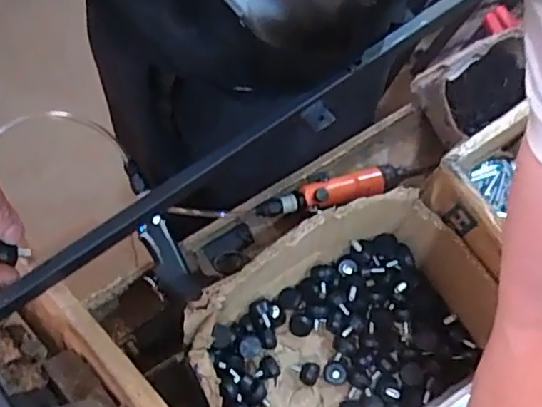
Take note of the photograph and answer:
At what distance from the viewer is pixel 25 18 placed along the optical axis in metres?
1.575

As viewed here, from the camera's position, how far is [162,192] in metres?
0.527

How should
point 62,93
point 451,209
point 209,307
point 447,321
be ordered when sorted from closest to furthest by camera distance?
point 209,307
point 451,209
point 447,321
point 62,93

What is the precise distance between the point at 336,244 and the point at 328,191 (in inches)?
4.40

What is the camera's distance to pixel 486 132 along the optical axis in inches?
25.69

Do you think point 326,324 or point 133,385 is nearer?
point 133,385

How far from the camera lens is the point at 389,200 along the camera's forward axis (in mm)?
656

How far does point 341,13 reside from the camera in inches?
17.34

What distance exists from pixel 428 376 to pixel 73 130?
102.0 cm

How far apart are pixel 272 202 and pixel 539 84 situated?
49.7 centimetres

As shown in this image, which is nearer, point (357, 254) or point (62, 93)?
point (357, 254)

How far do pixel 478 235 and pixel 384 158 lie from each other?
0.274 metres

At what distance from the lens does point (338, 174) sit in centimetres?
82.9

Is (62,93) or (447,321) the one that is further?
(62,93)

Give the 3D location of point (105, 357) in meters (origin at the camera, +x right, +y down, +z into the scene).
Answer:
(-0.158, 0.147, 0.517)

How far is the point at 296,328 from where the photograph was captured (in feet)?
2.305

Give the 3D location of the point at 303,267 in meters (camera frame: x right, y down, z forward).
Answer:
(0.039, 0.081, 0.712)

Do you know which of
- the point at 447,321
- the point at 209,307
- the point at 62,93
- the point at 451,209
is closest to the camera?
the point at 209,307

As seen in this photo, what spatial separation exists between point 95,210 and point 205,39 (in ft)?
3.389

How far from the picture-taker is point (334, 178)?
2.667 ft

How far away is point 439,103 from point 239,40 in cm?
45.1

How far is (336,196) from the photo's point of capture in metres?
0.810

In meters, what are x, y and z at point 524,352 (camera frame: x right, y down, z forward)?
(0.141, 0.085, 0.329)
